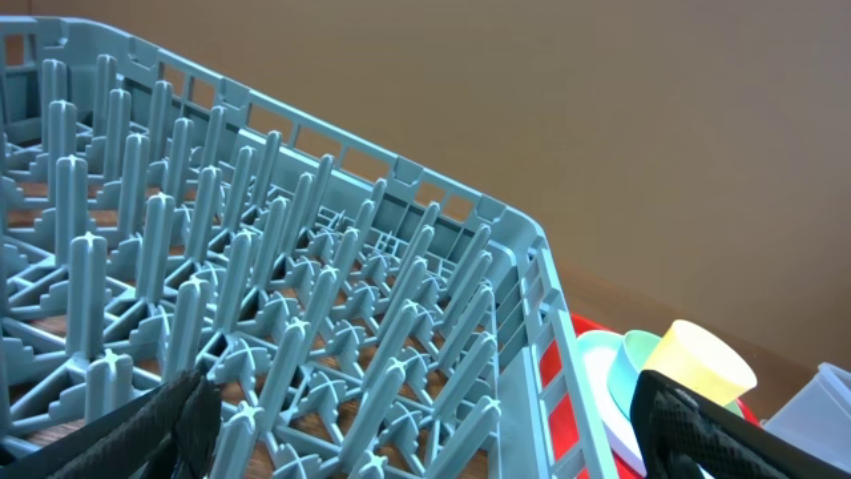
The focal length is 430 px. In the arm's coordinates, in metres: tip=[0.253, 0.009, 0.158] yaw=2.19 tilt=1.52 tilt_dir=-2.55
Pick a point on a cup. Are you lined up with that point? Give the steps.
Cup: at (698, 362)
Going straight down, the gripper lands: below the image
Error right in the image: about 0.285 m
Error up in the image: about 0.195 m
Image right, in the arm's axes = (cos(yaw), sin(yaw)) = (cos(2.19), sin(2.19)) = (-0.580, 0.814)
Image up, in the arm's axes = (-sin(yaw), cos(yaw)) = (-0.814, -0.580)
Move = error right * image right + error up * image up = 0.285 * (-0.580, 0.814) + 0.195 * (-0.814, -0.580) = (-0.324, 0.119) m
Goal = tip + move = (0.253, 0.009) + (-0.324, 0.119) = (-0.071, 0.128) m
Length of the move = sqrt((-0.324)^2 + 0.119^2) = 0.345 m
Lined up (within 0.02 m)? 0.345 >= 0.02, so no
